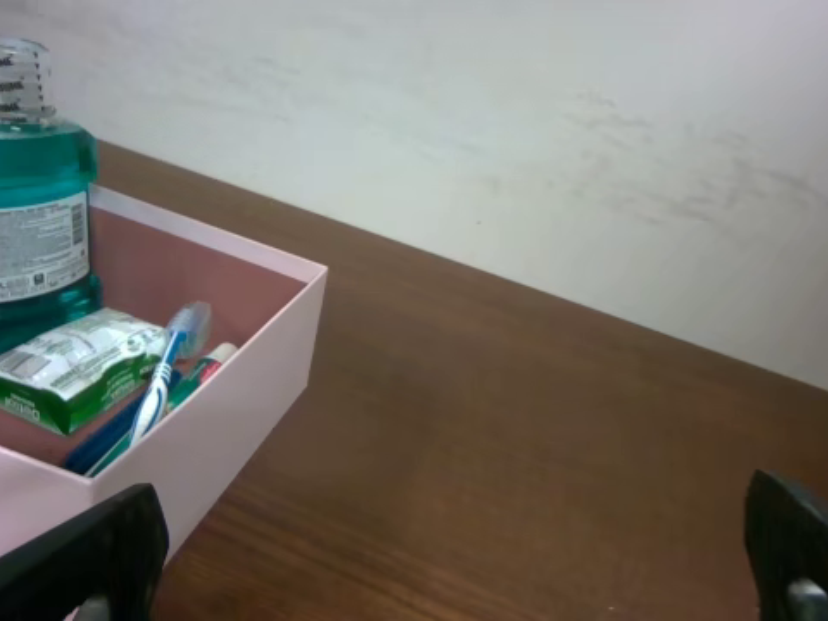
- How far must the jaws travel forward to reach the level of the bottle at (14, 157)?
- 21.8 centimeters.
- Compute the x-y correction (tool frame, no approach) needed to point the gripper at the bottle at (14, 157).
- Left 21.6 centimeters and up 2.4 centimeters.
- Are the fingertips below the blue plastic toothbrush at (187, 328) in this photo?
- Yes.
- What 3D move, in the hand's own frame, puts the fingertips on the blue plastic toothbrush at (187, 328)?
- Left 15.2 centimeters, down 8.1 centimeters and forward 23.2 centimeters.
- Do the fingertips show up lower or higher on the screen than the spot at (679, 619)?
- Higher.
